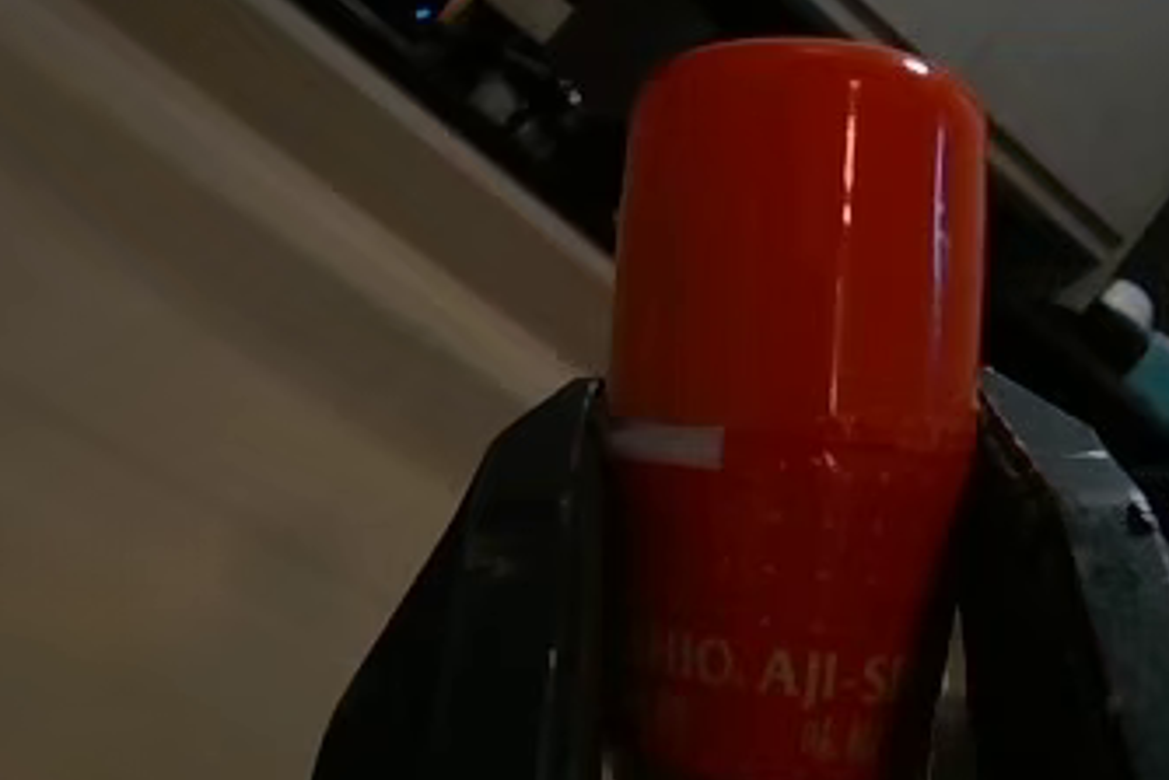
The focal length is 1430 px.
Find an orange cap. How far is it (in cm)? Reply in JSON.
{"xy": [803, 194], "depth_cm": 9.2}
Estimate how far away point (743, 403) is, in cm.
9.1
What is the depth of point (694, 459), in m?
0.091
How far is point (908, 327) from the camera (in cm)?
9.3
